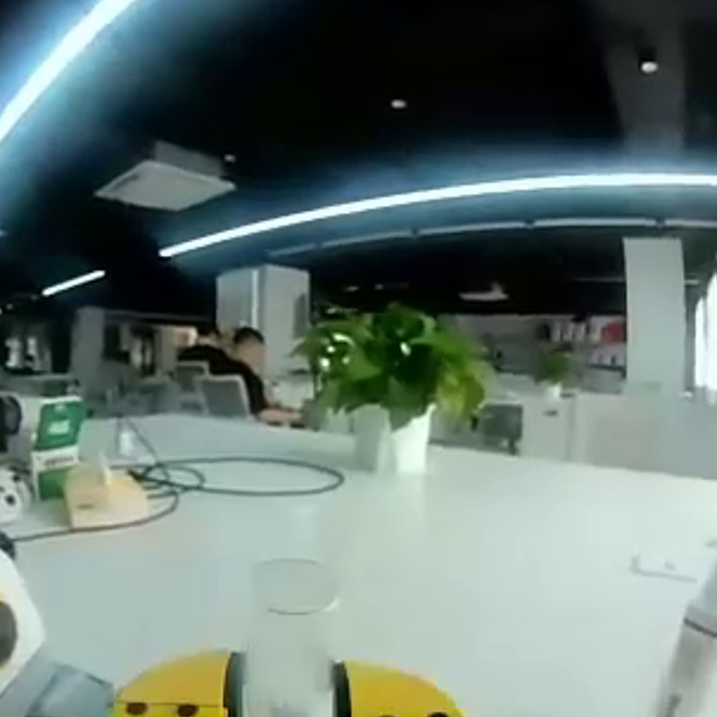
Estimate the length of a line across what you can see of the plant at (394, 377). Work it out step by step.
Physical span ≈ 20.9 cm
Opposite edges: (386, 310), (401, 426)
Apparent span = √((401 - 386)² + (426 - 310)²) = 117 px
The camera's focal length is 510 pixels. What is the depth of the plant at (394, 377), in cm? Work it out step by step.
Distance = focal length × physical span / apparent span = 510 × 20.9 / 117 = 91.1 cm
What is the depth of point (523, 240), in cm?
485.7
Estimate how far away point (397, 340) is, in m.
0.86
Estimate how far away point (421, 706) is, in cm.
8.1
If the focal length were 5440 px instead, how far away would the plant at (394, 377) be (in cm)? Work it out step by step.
Distance = focal length × physical span / apparent span = 5440 × 20.9 / 117 = 971.8 cm
